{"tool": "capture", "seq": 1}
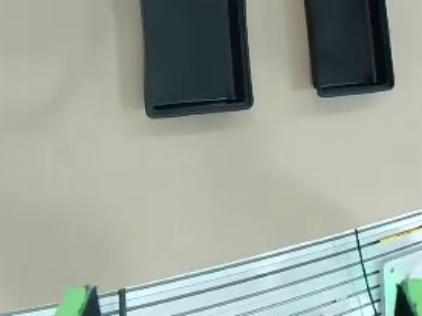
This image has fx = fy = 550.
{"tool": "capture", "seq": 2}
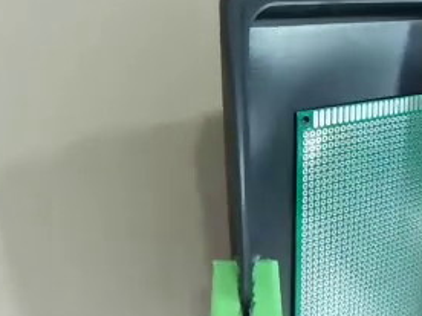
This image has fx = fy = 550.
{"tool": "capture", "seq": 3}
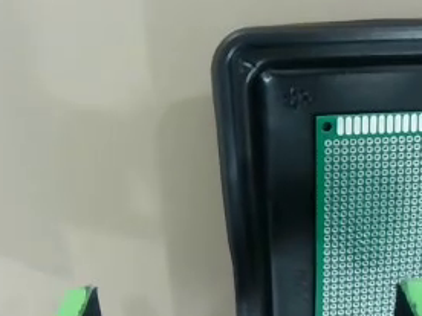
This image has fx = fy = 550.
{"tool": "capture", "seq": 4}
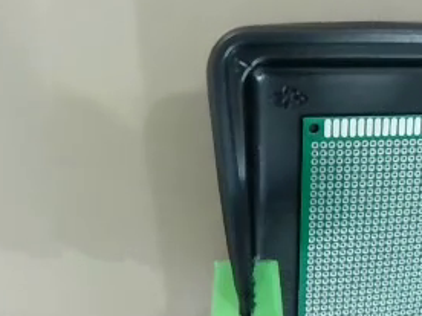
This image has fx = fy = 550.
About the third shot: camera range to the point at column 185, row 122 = 6.4 inches
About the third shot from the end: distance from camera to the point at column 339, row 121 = 6.7 inches
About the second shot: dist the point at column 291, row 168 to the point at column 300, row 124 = 0.6 inches
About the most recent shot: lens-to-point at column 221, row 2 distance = 5.8 inches
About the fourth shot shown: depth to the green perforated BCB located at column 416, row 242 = 6.6 inches
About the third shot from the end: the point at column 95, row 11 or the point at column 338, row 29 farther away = the point at column 95, row 11
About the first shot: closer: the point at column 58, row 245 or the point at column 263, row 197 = the point at column 58, row 245
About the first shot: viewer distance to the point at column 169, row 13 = 26.1 inches
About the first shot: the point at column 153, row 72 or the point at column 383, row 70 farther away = the point at column 383, row 70
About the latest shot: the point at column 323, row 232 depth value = 6.6 inches
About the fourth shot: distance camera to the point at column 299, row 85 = 5.9 inches
